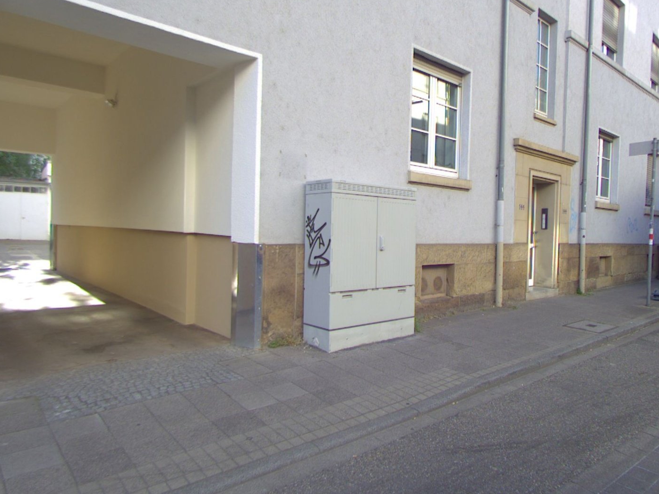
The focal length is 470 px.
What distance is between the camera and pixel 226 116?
18.7ft

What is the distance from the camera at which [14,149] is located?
12.9m

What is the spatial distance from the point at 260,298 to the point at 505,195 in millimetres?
5072

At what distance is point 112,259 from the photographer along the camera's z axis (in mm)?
9302

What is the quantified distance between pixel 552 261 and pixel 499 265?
2442 millimetres

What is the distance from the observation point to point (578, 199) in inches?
400

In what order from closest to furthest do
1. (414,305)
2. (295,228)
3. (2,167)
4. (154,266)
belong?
(295,228)
(414,305)
(154,266)
(2,167)

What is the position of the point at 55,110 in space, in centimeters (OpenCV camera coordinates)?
(-716, -347, 1296)

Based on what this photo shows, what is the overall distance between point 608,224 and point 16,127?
49.8ft

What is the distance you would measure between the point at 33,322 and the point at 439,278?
5660 mm

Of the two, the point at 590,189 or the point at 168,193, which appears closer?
the point at 168,193

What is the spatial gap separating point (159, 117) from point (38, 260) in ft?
36.8

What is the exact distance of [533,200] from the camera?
10.2 metres

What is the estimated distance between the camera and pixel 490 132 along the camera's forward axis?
786 cm

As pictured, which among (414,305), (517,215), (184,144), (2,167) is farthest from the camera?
(2,167)

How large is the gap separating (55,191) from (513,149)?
11.6 m

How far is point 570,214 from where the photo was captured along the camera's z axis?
987 centimetres

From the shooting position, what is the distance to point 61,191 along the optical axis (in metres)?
12.5

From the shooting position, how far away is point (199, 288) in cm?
649

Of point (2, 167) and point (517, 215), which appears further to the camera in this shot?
point (2, 167)

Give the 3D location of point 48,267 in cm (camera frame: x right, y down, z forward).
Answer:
(-766, 53, 1362)

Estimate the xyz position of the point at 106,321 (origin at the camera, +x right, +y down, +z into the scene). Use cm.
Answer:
(-293, 95, 653)
